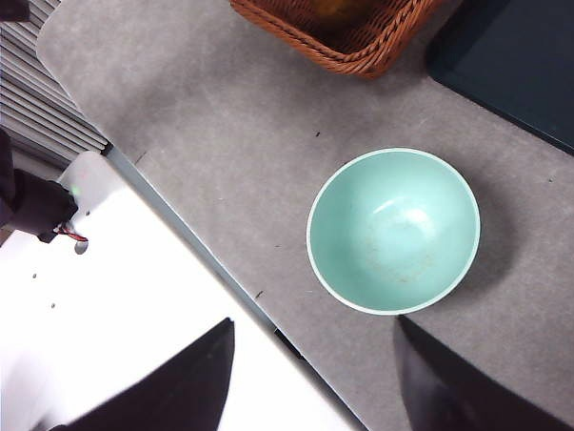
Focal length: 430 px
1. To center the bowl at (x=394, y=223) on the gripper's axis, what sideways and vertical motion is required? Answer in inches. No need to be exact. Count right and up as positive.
(3, -2)
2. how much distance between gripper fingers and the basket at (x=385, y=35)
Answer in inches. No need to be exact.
11
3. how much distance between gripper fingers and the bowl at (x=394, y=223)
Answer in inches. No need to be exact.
9
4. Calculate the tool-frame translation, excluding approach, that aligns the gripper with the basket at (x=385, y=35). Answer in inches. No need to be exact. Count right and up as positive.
(2, 4)
